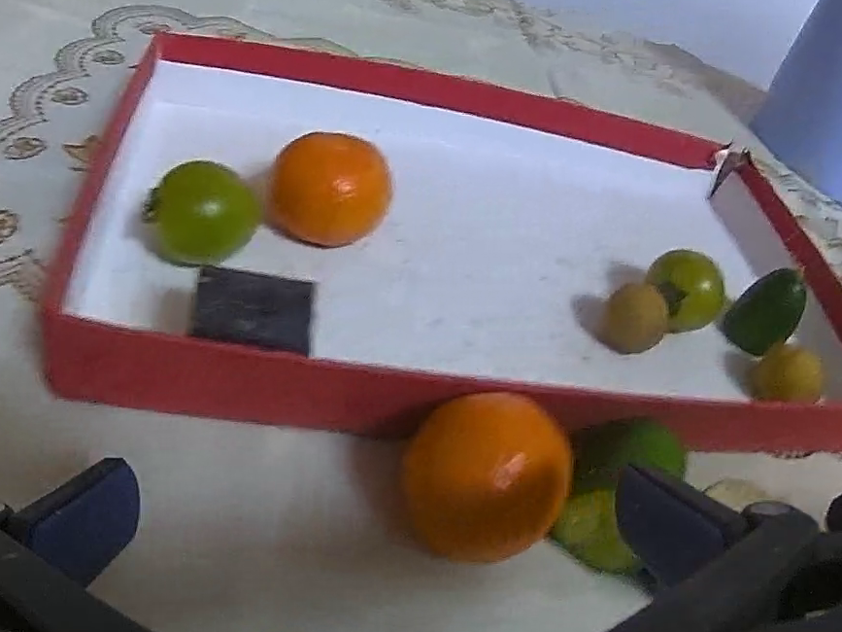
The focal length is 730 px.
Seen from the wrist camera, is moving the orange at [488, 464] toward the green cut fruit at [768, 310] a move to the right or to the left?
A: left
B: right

B: right

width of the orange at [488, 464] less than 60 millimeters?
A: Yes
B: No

A: Yes

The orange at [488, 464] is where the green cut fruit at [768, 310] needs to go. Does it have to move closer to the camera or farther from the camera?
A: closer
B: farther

A: closer

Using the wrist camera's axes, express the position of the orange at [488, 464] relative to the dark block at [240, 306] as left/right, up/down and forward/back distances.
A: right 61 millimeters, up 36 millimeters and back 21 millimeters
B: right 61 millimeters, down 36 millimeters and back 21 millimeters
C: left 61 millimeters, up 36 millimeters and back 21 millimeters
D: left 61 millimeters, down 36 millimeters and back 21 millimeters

B: right 61 millimeters, down 36 millimeters and back 21 millimeters

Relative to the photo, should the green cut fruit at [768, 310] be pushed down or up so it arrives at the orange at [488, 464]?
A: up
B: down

B: down

